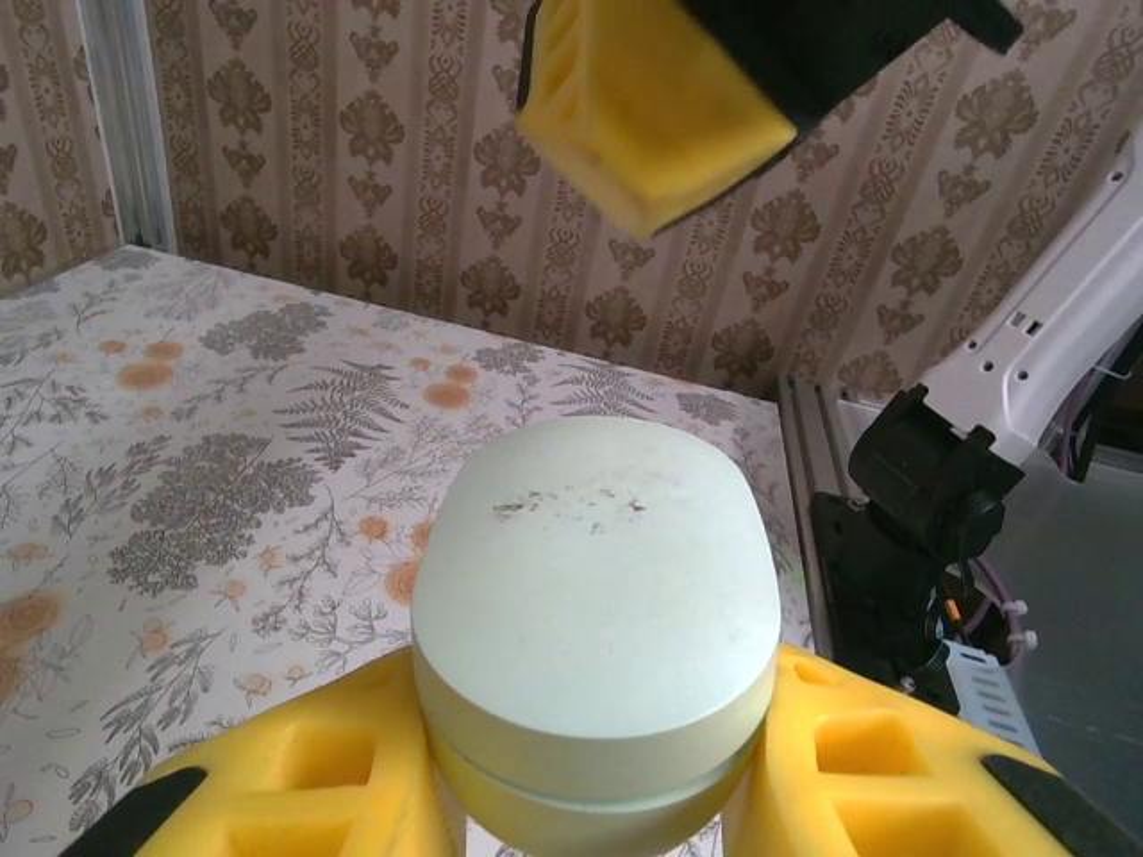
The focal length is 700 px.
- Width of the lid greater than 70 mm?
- No.
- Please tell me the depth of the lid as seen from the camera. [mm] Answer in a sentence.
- That's 66 mm.
